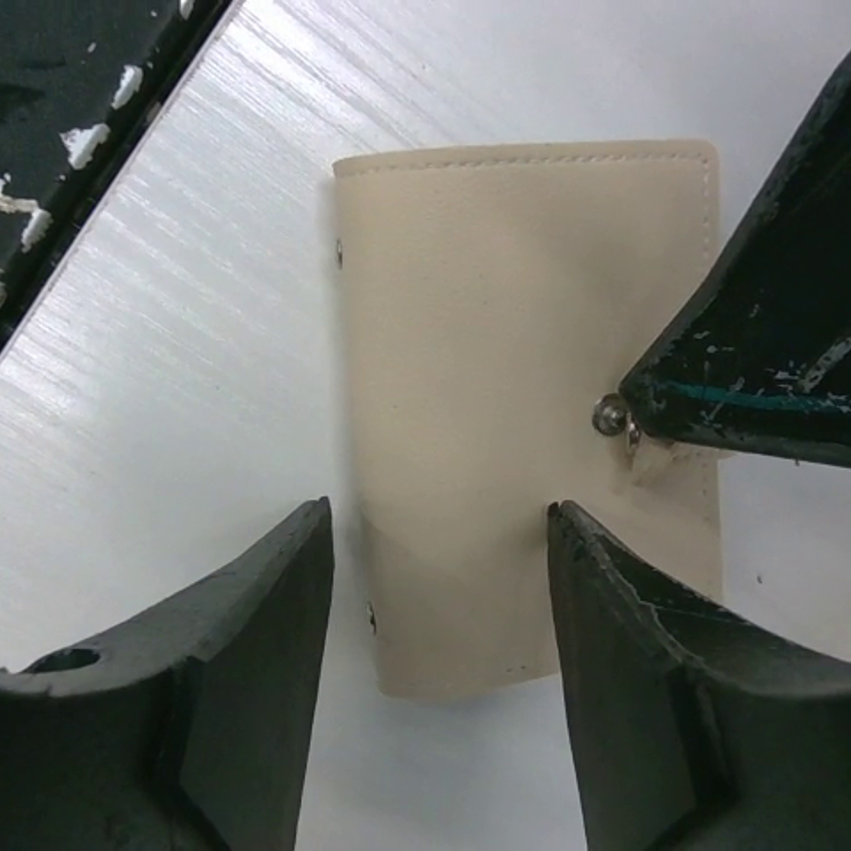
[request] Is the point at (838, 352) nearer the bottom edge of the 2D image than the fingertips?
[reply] No
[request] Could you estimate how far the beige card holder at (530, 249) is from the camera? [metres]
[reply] 0.142 m
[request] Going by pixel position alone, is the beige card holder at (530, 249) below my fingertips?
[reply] No
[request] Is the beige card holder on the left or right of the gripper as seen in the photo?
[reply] Right
